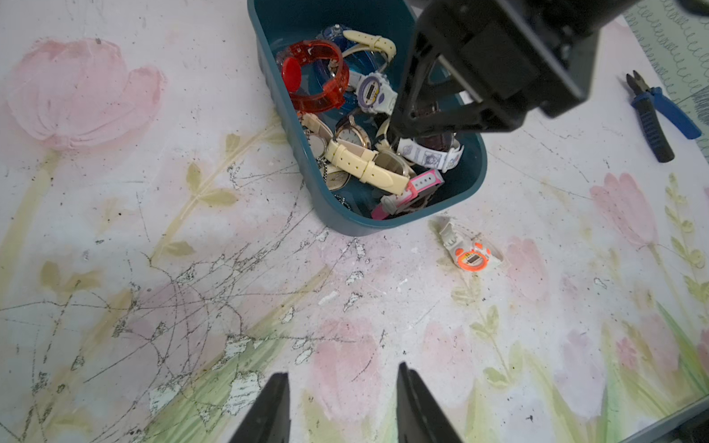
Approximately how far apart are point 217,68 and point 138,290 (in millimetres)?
204

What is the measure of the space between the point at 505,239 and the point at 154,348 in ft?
1.107

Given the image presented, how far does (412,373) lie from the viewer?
0.319ft

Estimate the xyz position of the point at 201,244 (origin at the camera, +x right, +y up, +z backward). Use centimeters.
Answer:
(-12.4, -1.7, -23.7)

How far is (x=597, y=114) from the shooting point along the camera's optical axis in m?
0.465

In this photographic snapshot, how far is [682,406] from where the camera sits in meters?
0.337

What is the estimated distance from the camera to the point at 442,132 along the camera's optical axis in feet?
0.574

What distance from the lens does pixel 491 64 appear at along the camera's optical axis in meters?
0.116

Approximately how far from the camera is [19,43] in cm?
24.0

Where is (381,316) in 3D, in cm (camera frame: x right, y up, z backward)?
(2.3, -7.8, -26.5)

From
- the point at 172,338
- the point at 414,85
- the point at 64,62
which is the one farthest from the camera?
the point at 64,62

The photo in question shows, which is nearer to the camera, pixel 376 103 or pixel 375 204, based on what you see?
pixel 376 103

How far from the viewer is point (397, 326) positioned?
26.7 centimetres

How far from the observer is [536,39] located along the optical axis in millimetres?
105

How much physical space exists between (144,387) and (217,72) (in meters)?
0.260

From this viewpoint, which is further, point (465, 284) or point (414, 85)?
point (465, 284)

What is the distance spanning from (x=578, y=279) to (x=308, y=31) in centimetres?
39.6
